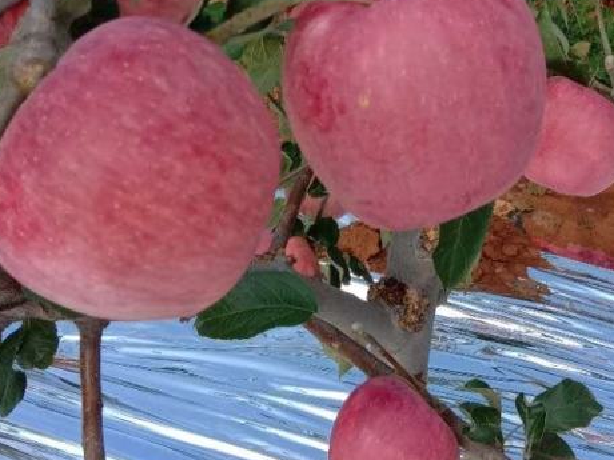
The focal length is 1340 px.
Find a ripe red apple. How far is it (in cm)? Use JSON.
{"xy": [132, 174], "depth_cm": 38.8}
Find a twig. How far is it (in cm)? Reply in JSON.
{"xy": [95, 450], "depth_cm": 71.6}
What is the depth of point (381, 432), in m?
0.710
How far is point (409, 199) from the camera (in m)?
0.440
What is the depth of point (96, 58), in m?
0.377
